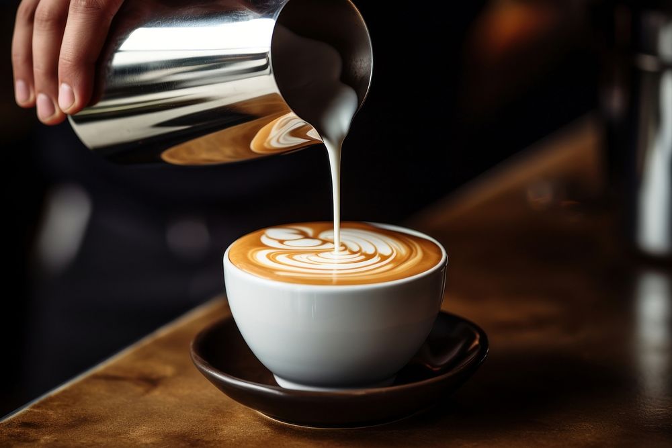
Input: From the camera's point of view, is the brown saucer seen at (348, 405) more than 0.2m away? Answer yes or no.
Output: Yes.
